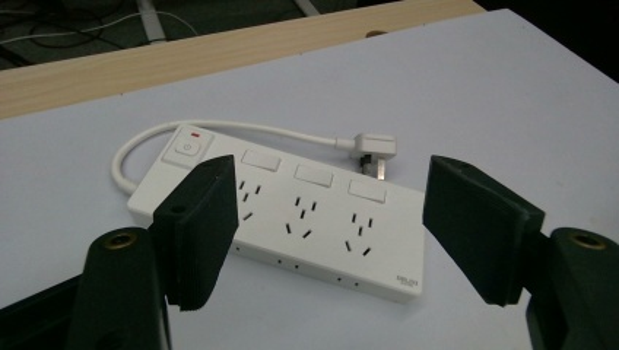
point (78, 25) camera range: 1.37 m
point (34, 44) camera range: 1.27 m
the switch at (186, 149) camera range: 0.25 m
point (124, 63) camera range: 0.36 m
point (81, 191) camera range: 0.25 m
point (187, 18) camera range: 1.50 m
